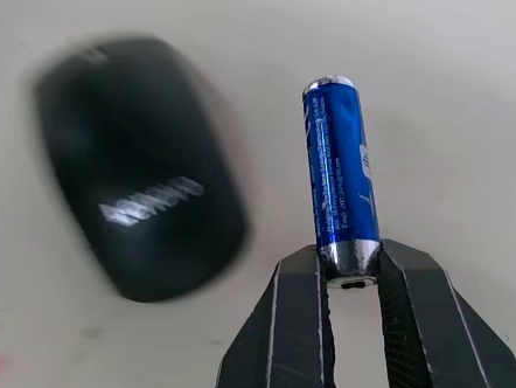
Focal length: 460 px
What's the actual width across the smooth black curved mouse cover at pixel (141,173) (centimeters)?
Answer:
5.1 cm.
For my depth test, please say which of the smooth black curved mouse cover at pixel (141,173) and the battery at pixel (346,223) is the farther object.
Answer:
The smooth black curved mouse cover.
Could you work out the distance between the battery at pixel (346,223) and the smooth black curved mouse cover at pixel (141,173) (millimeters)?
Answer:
78 mm.
